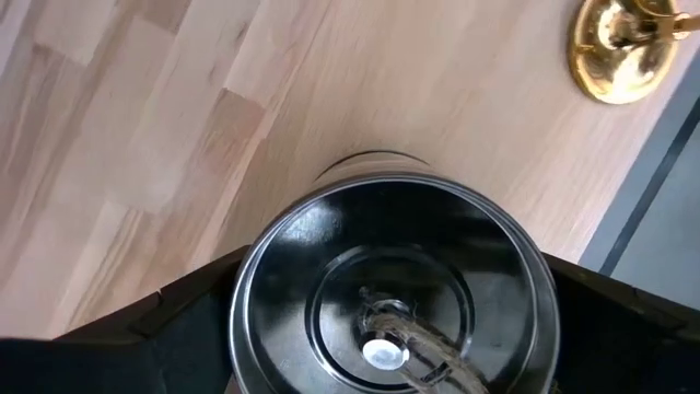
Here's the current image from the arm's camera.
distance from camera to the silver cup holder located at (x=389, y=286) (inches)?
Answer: About 3.4 in
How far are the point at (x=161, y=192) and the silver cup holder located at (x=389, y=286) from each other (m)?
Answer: About 0.265 m
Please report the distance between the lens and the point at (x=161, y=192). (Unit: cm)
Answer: About 28.9 cm
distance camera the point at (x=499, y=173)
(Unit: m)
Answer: About 0.192 m
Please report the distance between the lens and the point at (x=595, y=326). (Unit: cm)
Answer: About 7.3 cm
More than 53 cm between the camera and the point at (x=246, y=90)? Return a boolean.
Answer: False
